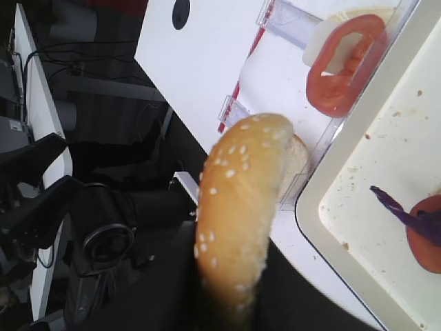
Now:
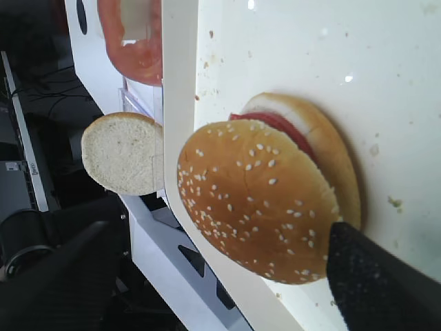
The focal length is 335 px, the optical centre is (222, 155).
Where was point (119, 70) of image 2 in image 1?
[307, 95]
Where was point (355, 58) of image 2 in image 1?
out of view
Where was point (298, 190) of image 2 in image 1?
out of view
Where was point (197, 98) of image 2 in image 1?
[367, 137]
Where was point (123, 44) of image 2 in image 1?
[322, 74]
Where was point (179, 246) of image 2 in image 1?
hidden
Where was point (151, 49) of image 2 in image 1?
[339, 85]
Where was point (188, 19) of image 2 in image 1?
[397, 73]
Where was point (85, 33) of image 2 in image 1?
[178, 28]
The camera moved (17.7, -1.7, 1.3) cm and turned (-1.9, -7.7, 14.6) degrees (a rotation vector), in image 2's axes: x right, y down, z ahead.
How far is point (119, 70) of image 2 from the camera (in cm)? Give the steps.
Same point in image 1: (307, 95)
Lens distortion: small
Corrected for the turn = (307, 95) rotated by (1.9, 7.7, -14.6) degrees = (337, 54)
Parallax in x = 337 - 119 = 218 px
Pixels from centre = 337 - 222 = 115 px
Depth = (focal length * move right - pixels from centre * move ahead) / parallax = (335 * 17.7 - 115 * 1.3) / 218 = (5929.5 - 149.5) / 218 = 5780 / 218 = 26.5 cm
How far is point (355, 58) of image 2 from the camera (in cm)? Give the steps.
Same point in image 1: out of view, so can't triangulate
Depth by eye ~ 13.7 cm
